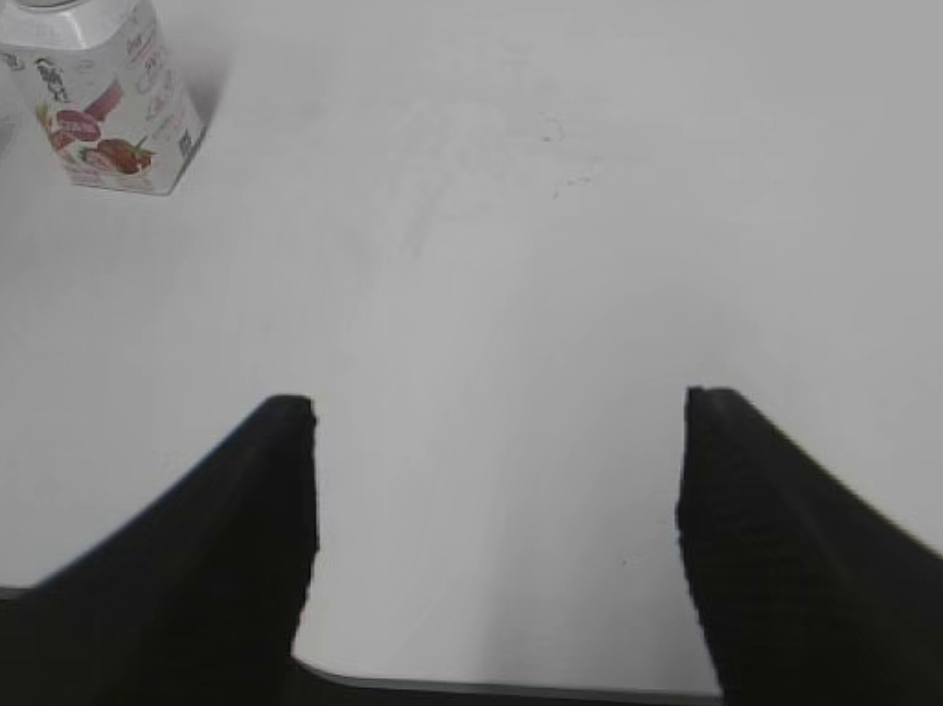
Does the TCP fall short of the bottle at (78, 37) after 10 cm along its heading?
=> yes
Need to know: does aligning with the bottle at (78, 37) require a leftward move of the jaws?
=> yes
